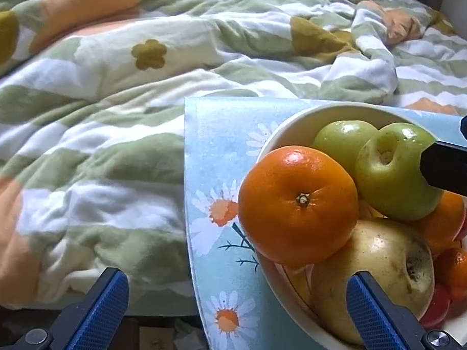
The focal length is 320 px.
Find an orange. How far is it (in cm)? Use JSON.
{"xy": [298, 209], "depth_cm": 13.2}
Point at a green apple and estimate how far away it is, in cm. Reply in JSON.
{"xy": [390, 181], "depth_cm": 14.8}
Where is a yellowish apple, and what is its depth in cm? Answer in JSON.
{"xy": [384, 247], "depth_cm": 13.8}
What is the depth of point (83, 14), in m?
0.532
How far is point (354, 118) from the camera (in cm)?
23.7
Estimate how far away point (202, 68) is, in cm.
56.9
